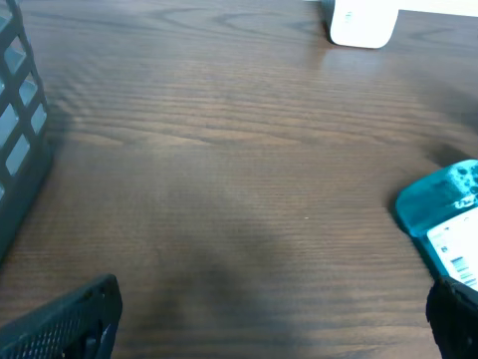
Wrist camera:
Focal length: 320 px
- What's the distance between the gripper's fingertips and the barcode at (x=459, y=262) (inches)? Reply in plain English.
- The separation between the fingertips and the barcode at (x=459, y=262) measures 7.2 in.
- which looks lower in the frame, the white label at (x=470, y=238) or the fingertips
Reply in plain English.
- In the frame, the fingertips appear lower than the white label at (x=470, y=238).
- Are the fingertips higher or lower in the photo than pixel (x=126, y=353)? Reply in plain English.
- In the photo, the fingertips appear higher than pixel (x=126, y=353).
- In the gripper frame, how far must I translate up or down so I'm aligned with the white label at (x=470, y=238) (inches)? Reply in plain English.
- The up/down move of the end effector in its own frame that lines it up with the white label at (x=470, y=238) is 2.5 in down.
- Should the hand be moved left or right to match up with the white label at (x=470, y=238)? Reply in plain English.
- Relative to the end effector, the white label at (x=470, y=238) falls on the right.
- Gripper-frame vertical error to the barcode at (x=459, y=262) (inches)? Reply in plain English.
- For the arm to point straight at the barcode at (x=459, y=262), its up/down shift in the gripper's own frame is 3.0 in down.
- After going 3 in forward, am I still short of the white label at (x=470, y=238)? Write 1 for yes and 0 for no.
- 1
